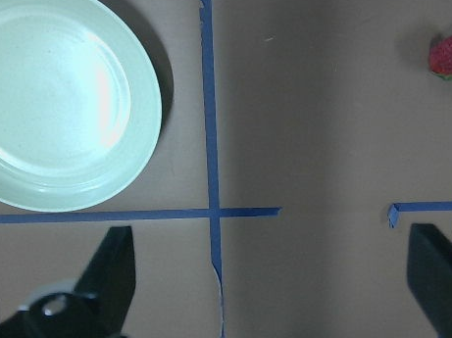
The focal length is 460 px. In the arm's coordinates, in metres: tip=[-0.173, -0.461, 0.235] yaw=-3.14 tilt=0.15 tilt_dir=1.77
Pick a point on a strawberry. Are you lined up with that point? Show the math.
Strawberry: pixel (450, 55)
Where the gripper would land: (248, 72)
Offset right in the picture ≈ 0.156 m
Offset up in the picture ≈ 0.018 m
Picture right, in the arm's axes = (cos(yaw), sin(yaw)) = (cos(-3.14), sin(-3.14)) = (-1.000, -0.002)
Picture up, in the arm's axes = (-sin(yaw), cos(yaw)) = (0.002, -1.000)
Move = offset right × picture right + offset up × picture up = 0.156 × (-1.000, -0.002) + 0.018 × (0.002, -1.000) = (-0.156, -0.018) m
Target = tip + move = (-0.173, -0.461) + (-0.156, -0.018) = (-0.329, -0.479) m
Distance to move = √((-0.156)² + (-0.018)²) = 0.157 m
Lined up (within 0.02 m)? 0.157 ≥ 0.02, so no
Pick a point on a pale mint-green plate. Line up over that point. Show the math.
Pale mint-green plate: pixel (38, 102)
Where the gripper would land: (248, 72)
Offset right in the picture ≈ -0.178 m
Offset up in the picture ≈ -0.021 m
Picture right, in the arm's axes = (cos(yaw), sin(yaw)) = (cos(-3.14), sin(-3.14)) = (-1.000, -0.002)
Picture up, in the arm's axes = (-sin(yaw), cos(yaw)) = (0.002, -1.000)
Move = offset right × picture right + offset up × picture up = -0.178 × (-1.000, -0.002) + (-0.021) × (0.002, -1.000) = (0.178, 0.021) m
Target = tip + move = (-0.173, -0.461) + (0.178, 0.021) = (0.005, -0.440) m
Distance to move = √(0.178² + 0.021²) = 0.179 m
Lined up to begin with (within 0.02 m)? 0.179 ≥ 0.02, so no
